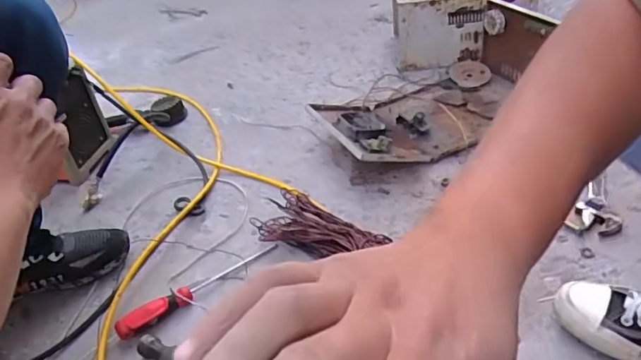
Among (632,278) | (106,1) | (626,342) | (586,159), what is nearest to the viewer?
(586,159)

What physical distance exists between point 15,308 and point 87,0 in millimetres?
1280

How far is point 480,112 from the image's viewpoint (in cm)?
98.7

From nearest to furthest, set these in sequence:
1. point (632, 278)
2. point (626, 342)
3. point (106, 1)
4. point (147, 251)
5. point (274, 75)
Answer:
point (626, 342) → point (632, 278) → point (147, 251) → point (274, 75) → point (106, 1)

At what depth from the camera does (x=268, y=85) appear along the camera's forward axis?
123.2cm

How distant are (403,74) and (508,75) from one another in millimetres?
246

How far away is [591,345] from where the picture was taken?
58.9 centimetres

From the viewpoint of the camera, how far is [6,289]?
37.2cm

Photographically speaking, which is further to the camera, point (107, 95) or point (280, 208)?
point (107, 95)

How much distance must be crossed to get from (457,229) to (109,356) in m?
0.583

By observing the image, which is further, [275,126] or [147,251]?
[275,126]

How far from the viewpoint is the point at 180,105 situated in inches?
44.01

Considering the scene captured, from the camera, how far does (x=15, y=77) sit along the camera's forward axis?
0.490m

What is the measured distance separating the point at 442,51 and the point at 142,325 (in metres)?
0.866

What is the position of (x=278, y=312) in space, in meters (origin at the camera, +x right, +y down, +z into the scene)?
(-0.013, 0.042, 0.163)

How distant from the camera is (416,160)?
900mm

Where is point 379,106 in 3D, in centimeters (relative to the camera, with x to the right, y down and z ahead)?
(12.2, -15.2, 106.1)

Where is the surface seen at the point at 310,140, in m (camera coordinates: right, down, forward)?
(-0.019, -0.080, 1.020)

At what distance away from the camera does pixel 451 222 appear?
9.32 inches

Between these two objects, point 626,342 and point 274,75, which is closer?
point 626,342

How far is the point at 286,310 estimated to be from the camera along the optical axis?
0.540 feet

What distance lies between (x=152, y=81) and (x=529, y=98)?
117.1 cm

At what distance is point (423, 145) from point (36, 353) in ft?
2.269
